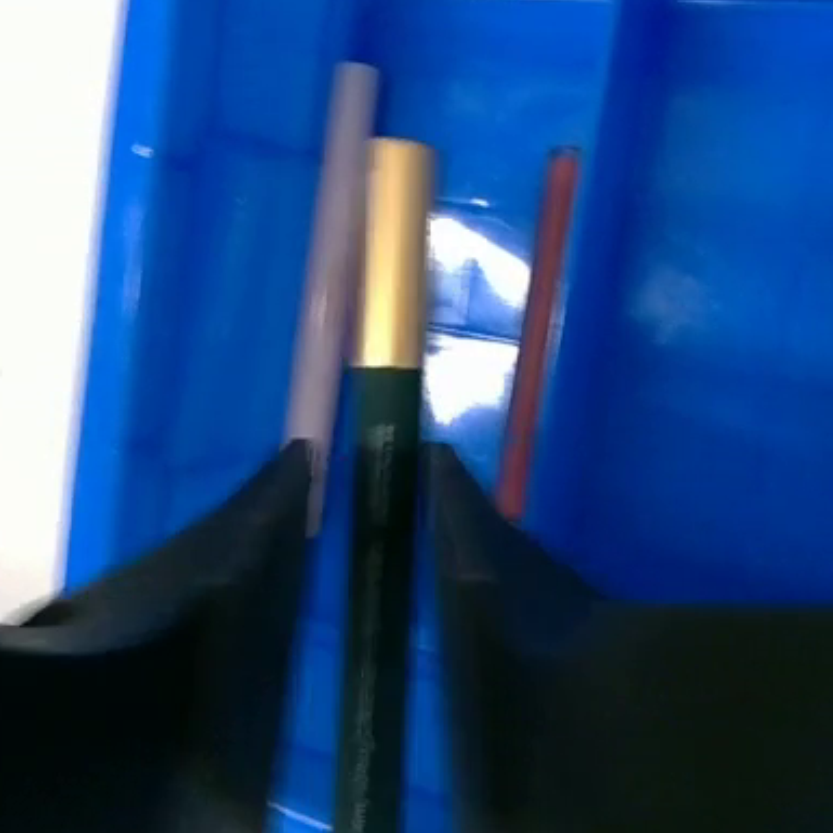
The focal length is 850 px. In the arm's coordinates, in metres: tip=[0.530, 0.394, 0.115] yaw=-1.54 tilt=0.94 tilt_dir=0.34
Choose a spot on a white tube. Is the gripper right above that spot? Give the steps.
White tube: at (332, 265)
Spot straight below the gripper: (368, 459)
Error right in the image ≈ -0.042 m
Error up in the image ≈ 0.042 m
Image right, in the arm's axes = (cos(yaw), sin(yaw)) = (cos(-1.54), sin(-1.54)) = (0.031, -1.000)
Image up, in the arm's axes = (-sin(yaw), cos(yaw)) = (1.000, 0.031)
Move = error right × image right + error up × image up = -0.042 × (0.031, -1.000) + 0.042 × (1.000, 0.031) = (0.041, 0.043) m
Goal = tip + move = (0.530, 0.394) + (0.041, 0.043) = (0.571, 0.437) m
Distance to move = √(0.041² + 0.043²) = 0.059 m
Lined up (within 0.02 m)? 0.059 ≥ 0.02, so no
